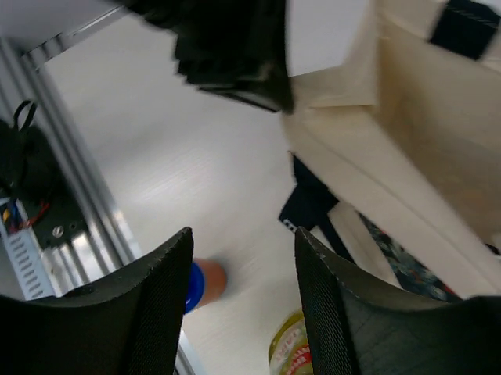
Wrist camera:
How should I move, left or right, to get my gripper in line with the blue cap at (197, 280)?
[A] left
[B] right
A
Along the approach direction, how far is the blue cap at (197, 280) past the fingertips?
[A] 1.8cm
[B] 3.5cm
B
